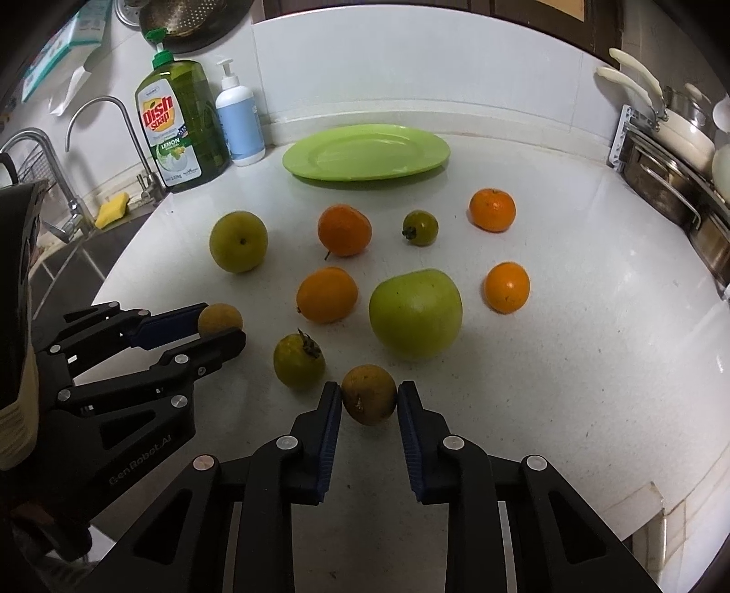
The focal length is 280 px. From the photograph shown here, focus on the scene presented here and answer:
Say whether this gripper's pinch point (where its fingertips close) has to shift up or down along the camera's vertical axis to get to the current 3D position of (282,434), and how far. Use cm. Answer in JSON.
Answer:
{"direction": "down", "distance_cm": 2.8}

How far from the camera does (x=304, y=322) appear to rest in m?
0.180

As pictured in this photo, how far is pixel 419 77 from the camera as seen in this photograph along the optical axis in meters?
0.335

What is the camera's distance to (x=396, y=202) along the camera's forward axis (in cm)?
26.3

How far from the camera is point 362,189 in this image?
28.2cm

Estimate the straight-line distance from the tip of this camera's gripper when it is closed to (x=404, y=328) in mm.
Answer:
34

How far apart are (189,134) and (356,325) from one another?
0.375 metres

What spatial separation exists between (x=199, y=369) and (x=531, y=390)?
17.8 centimetres

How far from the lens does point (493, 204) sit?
20.6 centimetres

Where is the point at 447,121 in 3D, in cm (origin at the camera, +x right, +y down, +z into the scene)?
(13.5, -33.0, 38.7)

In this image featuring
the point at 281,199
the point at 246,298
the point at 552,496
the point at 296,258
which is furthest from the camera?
the point at 281,199

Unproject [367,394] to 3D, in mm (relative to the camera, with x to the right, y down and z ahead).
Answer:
(-1, 34, 116)

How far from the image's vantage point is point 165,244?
25.9 centimetres

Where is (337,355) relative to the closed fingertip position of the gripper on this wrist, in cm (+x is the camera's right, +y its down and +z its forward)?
(-1.9, -1.2, 3.5)

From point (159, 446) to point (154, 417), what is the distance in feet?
0.045

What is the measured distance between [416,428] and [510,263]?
13.3 centimetres

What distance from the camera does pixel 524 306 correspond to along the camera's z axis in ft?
0.583

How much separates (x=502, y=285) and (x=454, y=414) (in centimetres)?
8.3

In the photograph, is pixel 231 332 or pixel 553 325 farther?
pixel 553 325

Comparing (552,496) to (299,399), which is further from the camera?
(299,399)

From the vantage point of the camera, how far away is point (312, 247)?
22.6cm

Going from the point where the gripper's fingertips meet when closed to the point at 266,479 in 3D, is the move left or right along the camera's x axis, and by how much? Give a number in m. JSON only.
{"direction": "left", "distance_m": 0.027}

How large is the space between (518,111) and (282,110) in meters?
0.424

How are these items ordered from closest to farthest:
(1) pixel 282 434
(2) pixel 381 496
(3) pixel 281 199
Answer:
(2) pixel 381 496, (1) pixel 282 434, (3) pixel 281 199

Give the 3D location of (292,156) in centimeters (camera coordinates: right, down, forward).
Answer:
(-10.1, -21.0, 32.3)

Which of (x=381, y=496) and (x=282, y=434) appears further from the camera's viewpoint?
(x=282, y=434)

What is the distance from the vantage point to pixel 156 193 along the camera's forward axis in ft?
1.185
